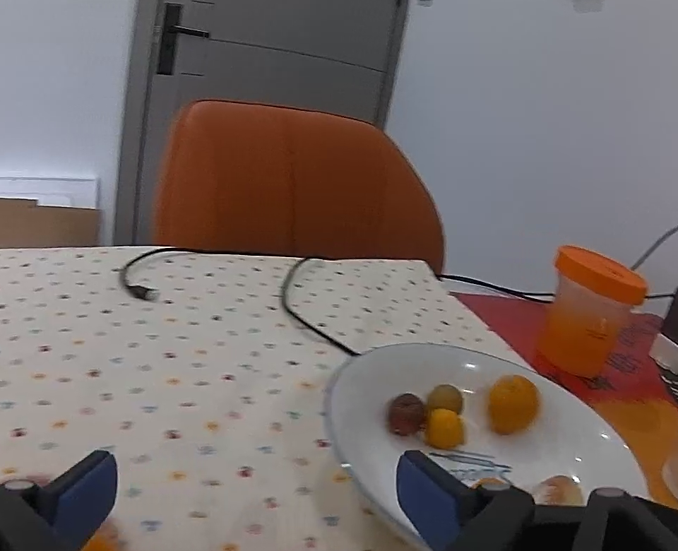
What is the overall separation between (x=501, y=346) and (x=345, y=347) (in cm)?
17.2

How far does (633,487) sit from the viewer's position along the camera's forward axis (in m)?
0.26

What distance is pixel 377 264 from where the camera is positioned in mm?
612

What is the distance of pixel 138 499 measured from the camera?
8.82 inches

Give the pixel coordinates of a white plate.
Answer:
[350, 428]

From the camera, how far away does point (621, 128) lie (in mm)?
924

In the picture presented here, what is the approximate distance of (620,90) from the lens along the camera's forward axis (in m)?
0.92

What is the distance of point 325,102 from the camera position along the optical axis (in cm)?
172.8

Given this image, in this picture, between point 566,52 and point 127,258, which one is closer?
point 127,258

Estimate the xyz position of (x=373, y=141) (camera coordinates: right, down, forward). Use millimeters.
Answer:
(57, -210, 811)

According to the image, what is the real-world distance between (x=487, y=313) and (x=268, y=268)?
24.7cm

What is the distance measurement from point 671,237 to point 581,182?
0.27 meters

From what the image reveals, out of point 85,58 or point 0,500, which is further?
point 85,58

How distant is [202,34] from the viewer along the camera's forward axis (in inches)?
58.77

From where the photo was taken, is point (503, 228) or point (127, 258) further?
point (503, 228)

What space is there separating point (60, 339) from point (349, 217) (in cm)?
51.9

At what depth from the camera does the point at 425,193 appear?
829 mm

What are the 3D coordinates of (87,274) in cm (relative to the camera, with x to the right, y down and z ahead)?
(-22.6, -0.5, 43.9)

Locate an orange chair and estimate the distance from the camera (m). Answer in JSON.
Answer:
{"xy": [294, 181], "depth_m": 0.749}
